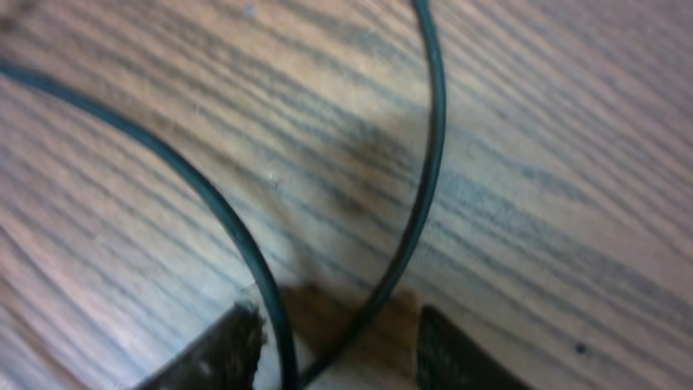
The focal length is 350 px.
So how far away from us is the point at [327, 104] in this picture (cm)?

~10.9 cm

Report the depth value at the point at [378, 107]. In cm, please.

~10.8 cm

I want to know how far the point at [221, 166] is from the camera. In cm, please.

~11.1 cm

